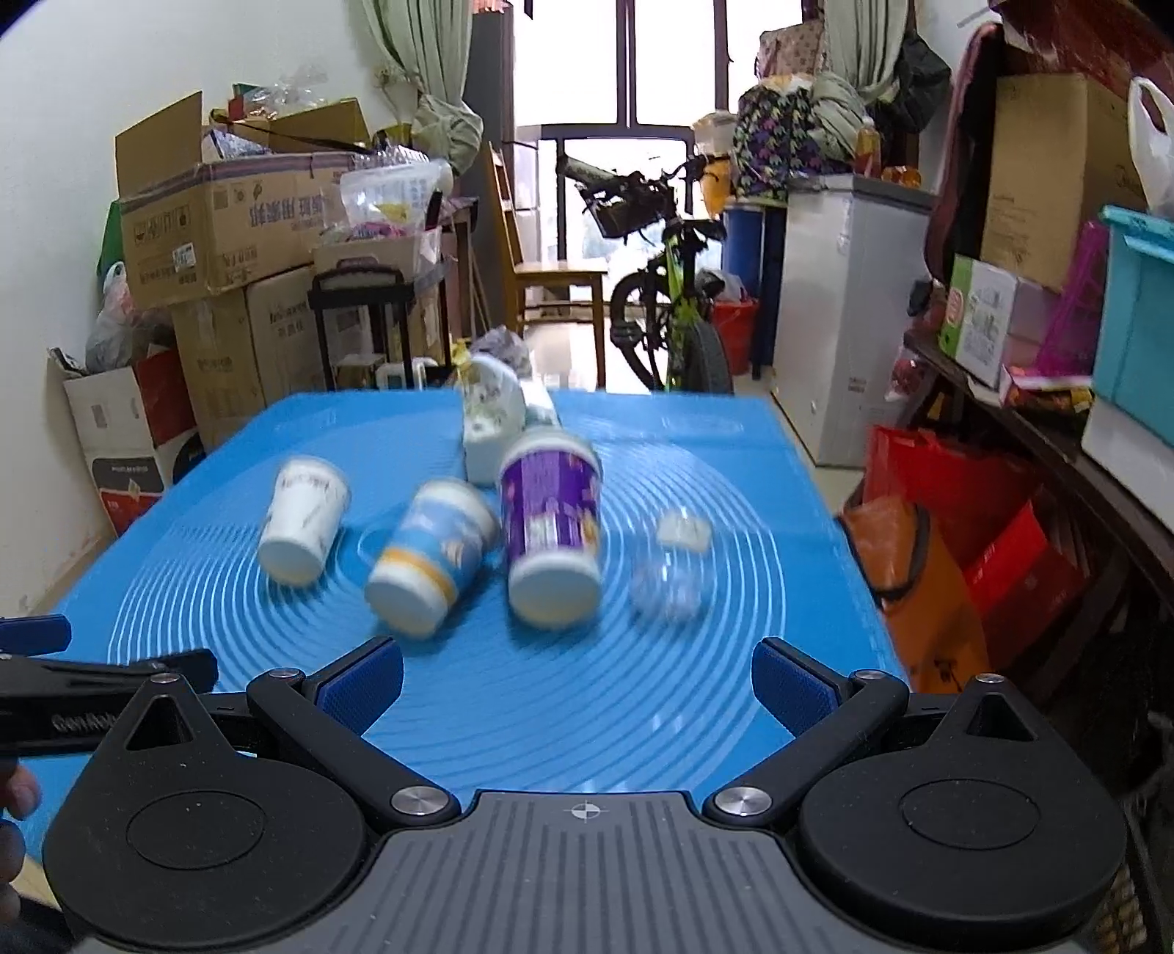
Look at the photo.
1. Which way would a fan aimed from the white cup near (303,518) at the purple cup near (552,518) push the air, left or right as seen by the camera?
right
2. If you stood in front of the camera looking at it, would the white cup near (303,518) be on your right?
yes
